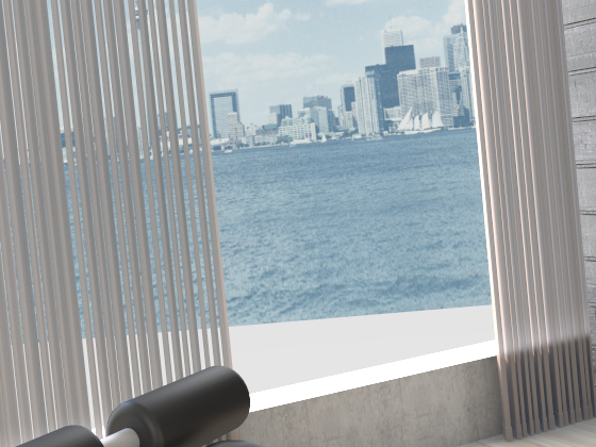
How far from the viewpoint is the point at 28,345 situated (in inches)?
93.2

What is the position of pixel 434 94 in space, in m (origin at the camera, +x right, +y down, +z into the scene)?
(4.55, -4.31, 31.41)

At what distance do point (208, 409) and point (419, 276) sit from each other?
102 ft

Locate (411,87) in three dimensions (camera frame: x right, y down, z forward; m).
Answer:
(3.77, -4.53, 31.42)

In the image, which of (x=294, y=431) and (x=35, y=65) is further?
(x=294, y=431)

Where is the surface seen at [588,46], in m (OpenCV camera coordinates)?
(0.76, -0.47, 2.49)

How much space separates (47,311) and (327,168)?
96.7ft

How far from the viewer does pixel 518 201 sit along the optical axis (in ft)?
10.1

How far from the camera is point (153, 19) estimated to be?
8.18 ft

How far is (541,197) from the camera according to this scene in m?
3.13

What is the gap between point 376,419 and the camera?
9.68 ft

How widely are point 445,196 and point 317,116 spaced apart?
5.03 metres

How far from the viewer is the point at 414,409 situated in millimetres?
3013

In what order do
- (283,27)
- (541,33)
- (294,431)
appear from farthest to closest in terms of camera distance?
(283,27) > (541,33) > (294,431)

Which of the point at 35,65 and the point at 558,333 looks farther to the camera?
the point at 558,333

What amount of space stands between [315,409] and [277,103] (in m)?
29.2

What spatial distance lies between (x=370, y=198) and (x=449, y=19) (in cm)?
648

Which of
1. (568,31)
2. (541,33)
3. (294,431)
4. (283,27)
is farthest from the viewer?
(283,27)

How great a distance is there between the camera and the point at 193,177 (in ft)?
105

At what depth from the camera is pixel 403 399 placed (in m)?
2.99

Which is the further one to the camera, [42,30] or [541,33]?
[541,33]

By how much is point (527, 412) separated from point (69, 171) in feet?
5.58

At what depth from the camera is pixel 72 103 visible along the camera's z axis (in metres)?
2.40
